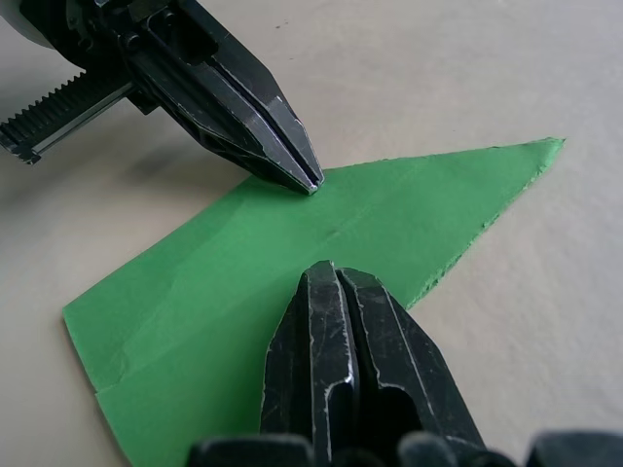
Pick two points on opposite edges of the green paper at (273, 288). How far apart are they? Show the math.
True size ≈ 13.1 cm
Edge pixels: (102, 408), (473, 150)
Size in the image = √((473 − 102)² + (408 − 150)²) = 452 px
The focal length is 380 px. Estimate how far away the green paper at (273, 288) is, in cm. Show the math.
Depth = focal length × true size / size in the image = 380 × 13.1 / 452 = 11.0 cm
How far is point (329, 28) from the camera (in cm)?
18.4
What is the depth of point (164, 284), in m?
0.117
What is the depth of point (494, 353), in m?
0.091
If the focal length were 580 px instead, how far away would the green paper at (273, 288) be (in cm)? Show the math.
Depth = focal length × true size / size in the image = 580 × 13.1 / 452 = 16.8 cm
